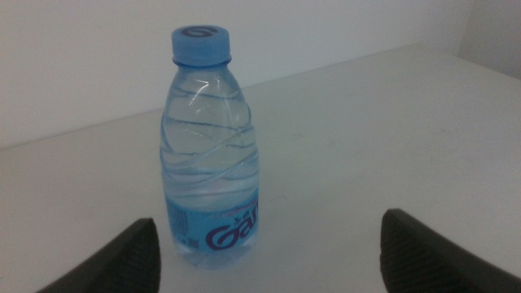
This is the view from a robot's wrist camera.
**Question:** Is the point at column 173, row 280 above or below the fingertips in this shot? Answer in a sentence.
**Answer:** The point at column 173, row 280 appears below the fingertips in the shot.

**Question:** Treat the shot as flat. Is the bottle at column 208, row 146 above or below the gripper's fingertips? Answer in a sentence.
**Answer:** In the shot, the bottle at column 208, row 146 is above the gripper's fingertips.

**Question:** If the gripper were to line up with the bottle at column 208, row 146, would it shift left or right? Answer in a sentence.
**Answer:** In this image, the bottle at column 208, row 146 sits on the gripper's left.

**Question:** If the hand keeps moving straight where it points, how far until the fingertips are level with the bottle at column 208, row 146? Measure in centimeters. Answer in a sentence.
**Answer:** In the gripper's forward direction, the gap from the tips to the bottle at column 208, row 146 measures 10.4 centimeters.

